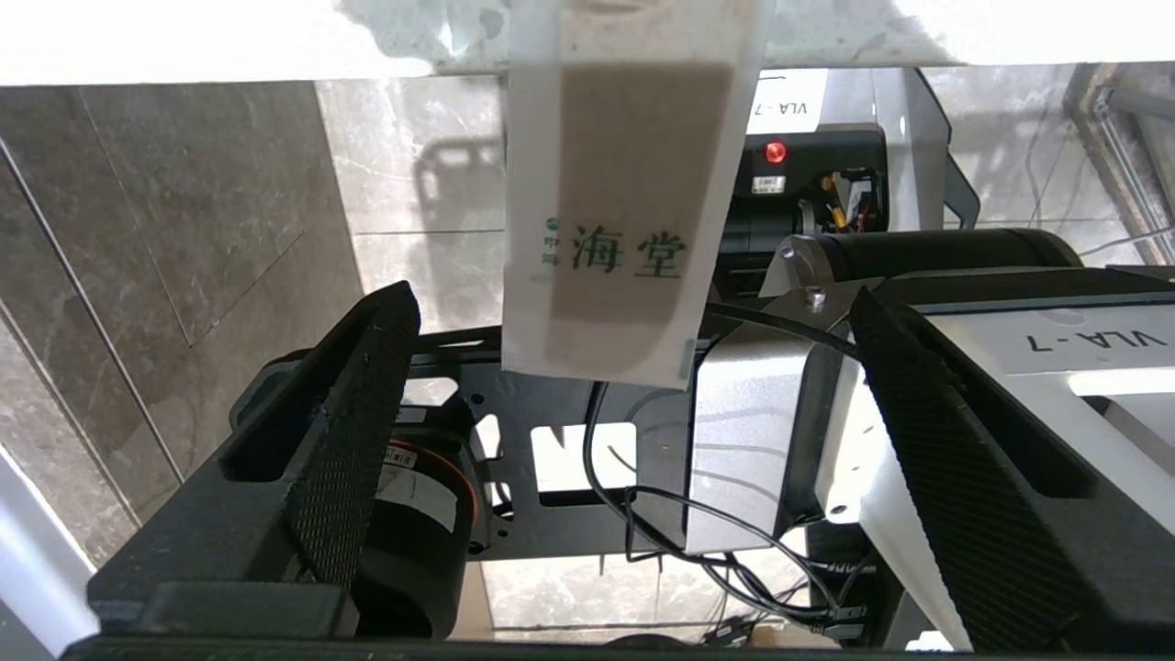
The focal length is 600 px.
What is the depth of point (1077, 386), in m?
0.259
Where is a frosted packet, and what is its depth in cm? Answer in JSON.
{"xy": [634, 70], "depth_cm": 9.2}
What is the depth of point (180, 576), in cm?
6.3
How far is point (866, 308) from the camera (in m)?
0.121
